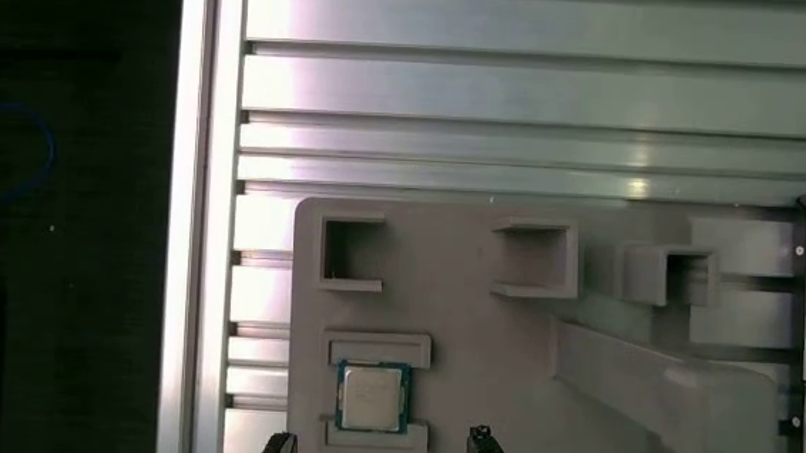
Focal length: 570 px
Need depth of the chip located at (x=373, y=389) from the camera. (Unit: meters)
0.292 meters
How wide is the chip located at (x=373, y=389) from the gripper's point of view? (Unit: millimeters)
36 millimeters
